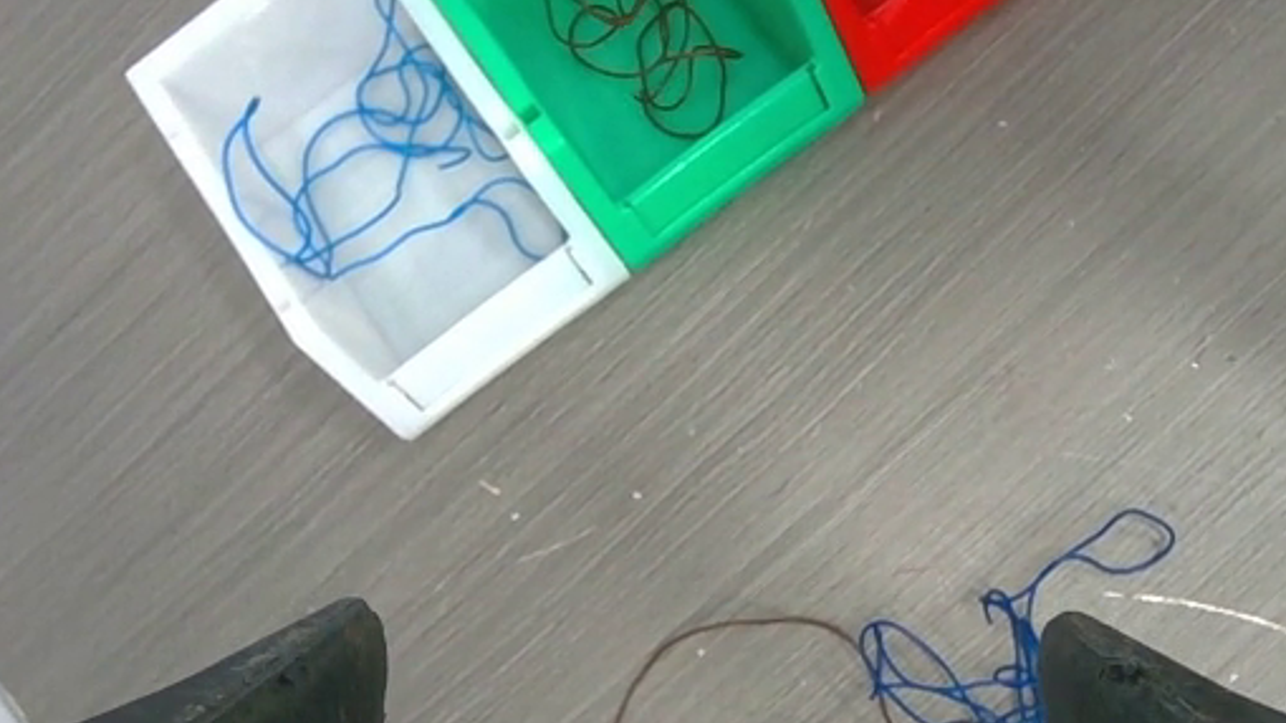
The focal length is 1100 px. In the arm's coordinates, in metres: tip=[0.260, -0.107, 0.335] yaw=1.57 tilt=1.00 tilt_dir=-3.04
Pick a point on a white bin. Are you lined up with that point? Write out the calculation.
White bin: at (415, 327)
Spot straight below the gripper: (832, 617)
Error right in the picture ≈ -0.187 m
Error up in the picture ≈ 0.130 m
Picture right, in the arm's axes = (cos(yaw), sin(yaw)) = (cos(1.57), sin(1.57)) = (0.001, 1.000)
Picture up, in the arm's axes = (-sin(yaw), cos(yaw)) = (-1.000, 0.001)
Move = error right × picture right + error up × picture up = -0.187 × (0.001, 1.000) + 0.130 × (-1.000, 0.001) = (-0.130, -0.187) m
Target = tip + move = (0.260, -0.107) + (-0.130, -0.187) = (0.130, -0.294) m
Length of the move = √((-0.130)² + (-0.187)²) = 0.228 m
Lined up (within 0.02 m)? 0.228 ≥ 0.02, so no
